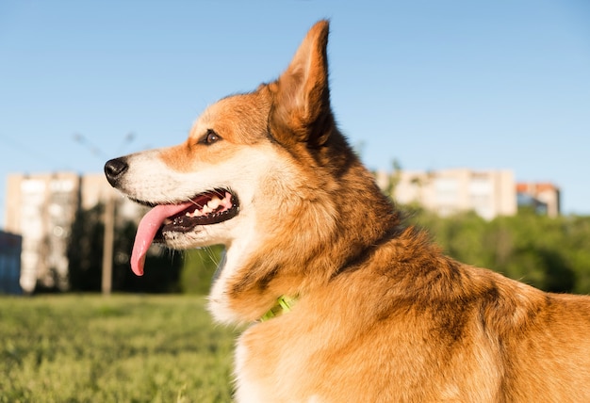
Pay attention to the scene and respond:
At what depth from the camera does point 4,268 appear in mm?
23719

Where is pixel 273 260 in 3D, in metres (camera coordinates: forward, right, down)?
(3.37, -0.12, 0.34)

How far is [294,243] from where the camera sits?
131 inches

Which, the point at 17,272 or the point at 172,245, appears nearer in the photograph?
the point at 172,245

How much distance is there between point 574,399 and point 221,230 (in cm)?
215

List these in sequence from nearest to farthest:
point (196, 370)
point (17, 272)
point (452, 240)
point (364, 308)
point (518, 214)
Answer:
point (364, 308) < point (196, 370) < point (17, 272) < point (452, 240) < point (518, 214)

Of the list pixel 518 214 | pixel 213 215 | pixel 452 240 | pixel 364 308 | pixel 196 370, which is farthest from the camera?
pixel 518 214

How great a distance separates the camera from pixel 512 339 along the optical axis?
298 cm

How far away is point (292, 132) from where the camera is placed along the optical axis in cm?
351

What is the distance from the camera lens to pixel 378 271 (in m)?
3.21

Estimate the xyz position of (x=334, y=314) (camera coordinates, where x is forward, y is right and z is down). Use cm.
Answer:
(309, 21, 60)

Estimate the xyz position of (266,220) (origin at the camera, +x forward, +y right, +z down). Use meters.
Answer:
(3.48, -0.17, 0.12)

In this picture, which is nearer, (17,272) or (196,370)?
(196,370)

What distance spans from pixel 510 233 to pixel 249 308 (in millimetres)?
46958

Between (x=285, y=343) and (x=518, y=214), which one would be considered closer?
(x=285, y=343)

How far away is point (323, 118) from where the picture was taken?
3451 mm

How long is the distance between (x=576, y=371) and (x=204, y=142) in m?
2.57

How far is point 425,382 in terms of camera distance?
2.77 meters

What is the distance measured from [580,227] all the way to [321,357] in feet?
211

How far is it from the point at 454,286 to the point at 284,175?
1.17 meters

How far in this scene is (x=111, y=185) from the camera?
3.88 m

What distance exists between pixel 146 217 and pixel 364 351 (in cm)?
177

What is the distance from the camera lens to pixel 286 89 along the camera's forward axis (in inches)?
139
